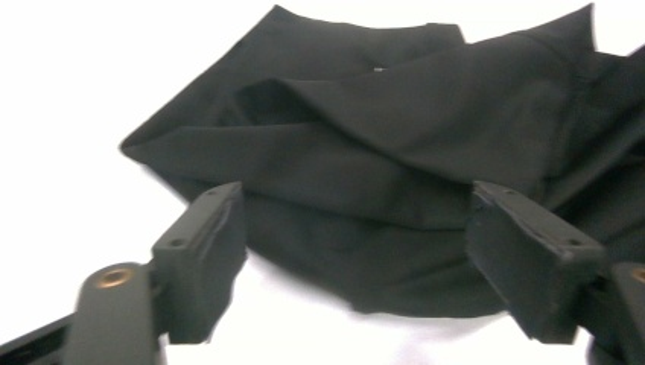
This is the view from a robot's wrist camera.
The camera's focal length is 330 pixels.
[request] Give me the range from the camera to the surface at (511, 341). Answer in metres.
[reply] 0.129 metres.
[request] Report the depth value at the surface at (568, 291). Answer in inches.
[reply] 2.7 inches.
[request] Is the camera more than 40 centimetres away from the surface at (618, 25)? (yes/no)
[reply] No.
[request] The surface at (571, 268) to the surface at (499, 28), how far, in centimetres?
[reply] 22.8 centimetres.
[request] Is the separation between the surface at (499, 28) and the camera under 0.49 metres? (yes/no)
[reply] Yes.
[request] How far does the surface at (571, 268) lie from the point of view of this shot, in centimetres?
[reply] 6.6 centimetres.
